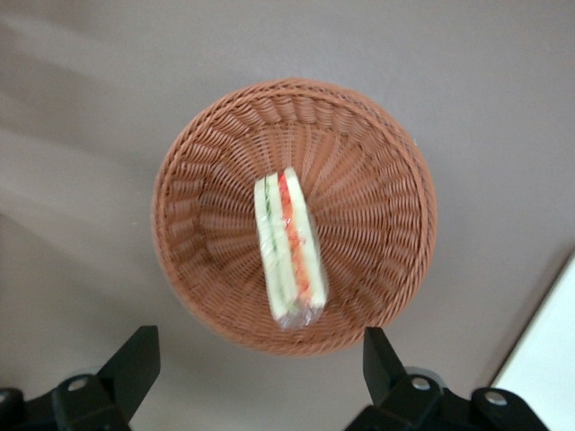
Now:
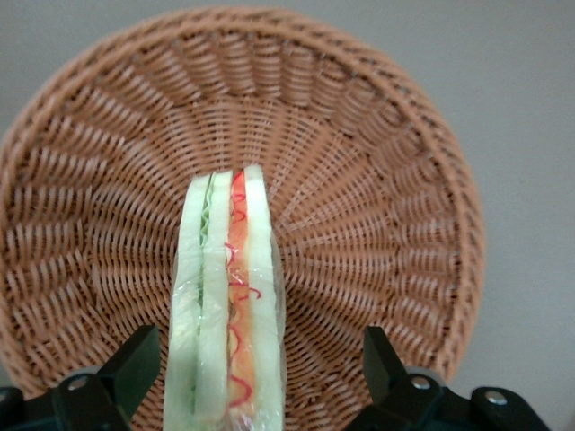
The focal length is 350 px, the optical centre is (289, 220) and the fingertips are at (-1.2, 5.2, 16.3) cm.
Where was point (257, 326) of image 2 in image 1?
[305, 258]
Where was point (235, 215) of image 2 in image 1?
[284, 200]
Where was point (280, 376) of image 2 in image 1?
[322, 280]
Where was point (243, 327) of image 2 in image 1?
[298, 259]
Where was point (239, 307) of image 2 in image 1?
[295, 250]
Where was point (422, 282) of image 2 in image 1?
[405, 219]
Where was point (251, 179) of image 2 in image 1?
[289, 177]
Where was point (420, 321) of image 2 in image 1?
[405, 242]
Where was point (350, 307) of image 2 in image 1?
[364, 241]
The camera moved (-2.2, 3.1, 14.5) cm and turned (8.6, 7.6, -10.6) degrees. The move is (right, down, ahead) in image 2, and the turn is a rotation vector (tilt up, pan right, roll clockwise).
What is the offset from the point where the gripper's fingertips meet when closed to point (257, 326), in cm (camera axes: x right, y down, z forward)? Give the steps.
Match in image 1: (305, 258)
Lens distortion: small, but the parallax is too slight for a reliable depth
Depth by eye ~ 15.6 cm
Right of the camera = (x - centre x) * depth / focal length = (257 - 289) * 15.6 / 350 = -1.4 cm
Down from the camera = (y - centre y) * depth / focal length = (326 - 220) * 15.6 / 350 = 4.7 cm
From the fingertips = (right, down, depth) - fingertips = (-1.4, 4.7, 15.6) - (-1.2, 5.2, 16.3) = (-0.2, -0.5, -0.7) cm
Would the fingertips close on that exact spot? yes
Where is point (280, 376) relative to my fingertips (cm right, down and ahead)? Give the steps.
Match in image 1: (322, 280)
Lens distortion: small, but the parallax is too slight for a reliable depth
Depth by eye ~ 15.3 cm
Right of the camera = (x - centre x) * depth / focal length = (280 - 289) * 15.3 / 350 = -0.4 cm
Down from the camera = (y - centre y) * depth / focal length = (376 - 220) * 15.3 / 350 = 6.8 cm
From the fingertips = (right, down, depth) - fingertips = (-0.4, 6.8, 15.3) - (-1.2, 5.2, 16.3) = (0.8, 1.6, -1.0) cm
Would the fingertips close on that exact spot? maybe
